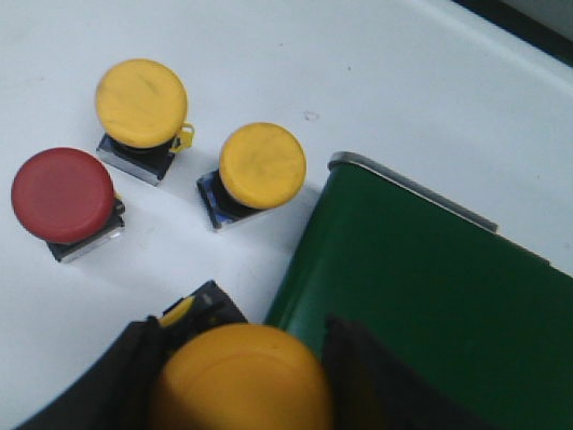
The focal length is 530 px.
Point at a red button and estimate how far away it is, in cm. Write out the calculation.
Pixel: (63, 193)
Opposite edges: (12, 195), (113, 195)
Size in pixels = 113 - 12 = 101 px
Actual size ≈ 3.8 cm
Depth = focal length * actual size / size in pixels = 530 * 3.8 / 101 = 19.9 cm
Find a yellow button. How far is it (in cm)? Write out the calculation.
Pixel: (262, 156)
Opposite edges: (263, 122), (263, 209)
Size in pixels = 209 - 122 = 87 px
Actual size ≈ 3.7 cm
Depth = focal length * actual size / size in pixels = 530 * 3.7 / 87 = 22.5 cm
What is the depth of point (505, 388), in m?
0.237
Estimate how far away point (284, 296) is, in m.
0.228
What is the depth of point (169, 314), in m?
0.136
